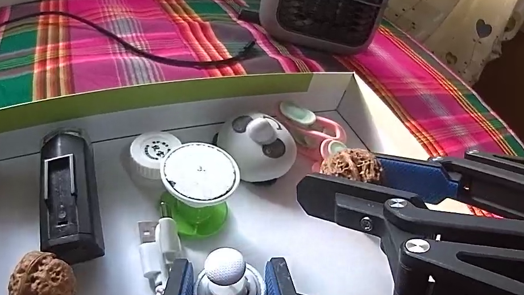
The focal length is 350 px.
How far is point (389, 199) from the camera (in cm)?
11.5
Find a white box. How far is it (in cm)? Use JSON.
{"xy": [137, 94], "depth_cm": 17.6}
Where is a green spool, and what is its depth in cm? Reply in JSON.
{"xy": [197, 194], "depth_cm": 13.9}
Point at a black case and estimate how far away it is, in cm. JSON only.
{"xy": [69, 205], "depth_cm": 13.6}
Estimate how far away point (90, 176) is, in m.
0.152
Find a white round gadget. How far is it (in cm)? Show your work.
Position in the image: (257, 148)
Opposite edges: (238, 116), (280, 177)
Size in pixels = √((280 - 238)² + (177 - 116)²) = 74 px
Physical size ≈ 4.0 cm
Distance = focal length × physical size / size in pixels = 350 × 4.0 / 74 = 18.9 cm
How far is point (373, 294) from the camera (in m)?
0.159
